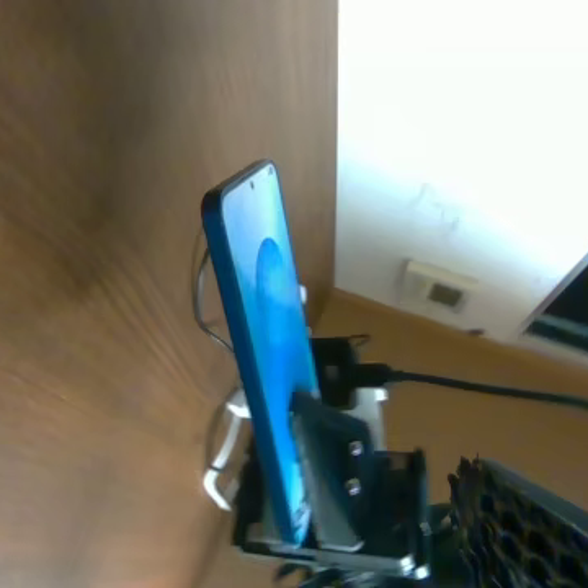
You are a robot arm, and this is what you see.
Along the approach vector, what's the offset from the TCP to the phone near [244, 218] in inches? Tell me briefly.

Approximately 4.9 in.

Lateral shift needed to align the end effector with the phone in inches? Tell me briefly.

Estimate: 0.4 in to the right.

